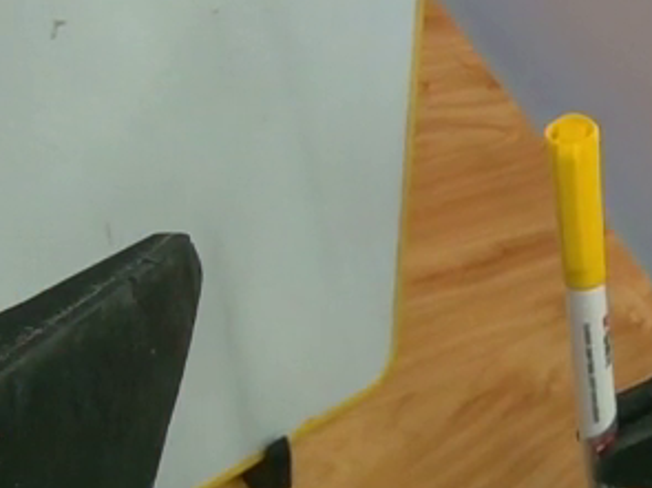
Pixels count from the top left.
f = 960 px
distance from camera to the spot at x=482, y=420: 62.5 cm
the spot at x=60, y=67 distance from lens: 34.8 cm
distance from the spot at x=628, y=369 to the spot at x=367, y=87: 37.7 cm
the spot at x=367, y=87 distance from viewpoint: 47.3 cm
